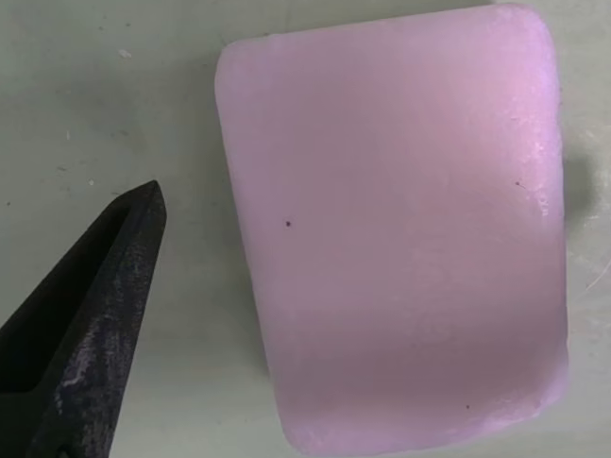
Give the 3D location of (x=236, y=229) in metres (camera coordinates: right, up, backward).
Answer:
(-0.015, 0.000, -0.138)

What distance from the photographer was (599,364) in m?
0.146

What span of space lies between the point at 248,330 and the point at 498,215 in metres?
0.066

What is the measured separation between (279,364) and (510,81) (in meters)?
0.066

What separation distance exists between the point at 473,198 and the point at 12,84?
9.7cm

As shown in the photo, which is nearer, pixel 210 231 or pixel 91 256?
pixel 91 256

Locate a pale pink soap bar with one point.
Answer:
(398, 232)

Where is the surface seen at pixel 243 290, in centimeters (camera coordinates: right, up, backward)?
(-1.4, -1.4, -14.2)

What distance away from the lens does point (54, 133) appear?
0.435 ft

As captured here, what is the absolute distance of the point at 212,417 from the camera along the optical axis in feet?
0.498

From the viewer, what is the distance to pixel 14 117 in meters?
0.132

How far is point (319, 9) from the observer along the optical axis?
12.4 centimetres

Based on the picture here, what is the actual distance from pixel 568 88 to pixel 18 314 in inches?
4.44

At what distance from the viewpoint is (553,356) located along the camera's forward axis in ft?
0.378

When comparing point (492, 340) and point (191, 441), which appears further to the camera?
point (191, 441)

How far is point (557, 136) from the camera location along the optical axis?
0.344ft

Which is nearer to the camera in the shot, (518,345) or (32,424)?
(32,424)

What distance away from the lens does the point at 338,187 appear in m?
0.106
